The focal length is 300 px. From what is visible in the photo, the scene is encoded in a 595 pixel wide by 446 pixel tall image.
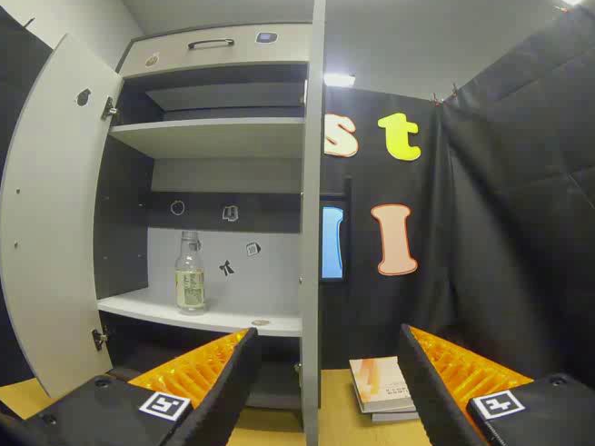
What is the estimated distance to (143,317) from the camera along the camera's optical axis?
1.767ft

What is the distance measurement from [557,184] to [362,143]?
786mm

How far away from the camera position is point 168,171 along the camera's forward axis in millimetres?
831

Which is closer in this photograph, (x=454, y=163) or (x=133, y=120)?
(x=133, y=120)

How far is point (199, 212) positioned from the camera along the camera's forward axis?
2.724ft

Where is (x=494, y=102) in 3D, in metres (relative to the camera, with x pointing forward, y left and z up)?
(0.831, -0.757, 0.530)

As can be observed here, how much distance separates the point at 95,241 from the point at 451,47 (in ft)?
8.335

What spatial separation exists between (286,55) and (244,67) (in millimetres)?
113

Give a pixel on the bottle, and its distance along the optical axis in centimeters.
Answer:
(190, 274), 60.7 centimeters

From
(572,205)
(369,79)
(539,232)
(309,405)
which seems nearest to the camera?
(309,405)

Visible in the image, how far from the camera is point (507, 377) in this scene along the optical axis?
0.248 ft

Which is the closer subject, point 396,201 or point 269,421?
point 269,421

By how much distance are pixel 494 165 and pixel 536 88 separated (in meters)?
0.378

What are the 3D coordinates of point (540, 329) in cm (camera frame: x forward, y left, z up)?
(59.6, -73.4, -39.6)

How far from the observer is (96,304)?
0.542m

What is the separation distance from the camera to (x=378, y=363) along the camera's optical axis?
2.454ft

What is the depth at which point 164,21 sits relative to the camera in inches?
69.97

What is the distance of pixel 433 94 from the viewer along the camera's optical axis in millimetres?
1400
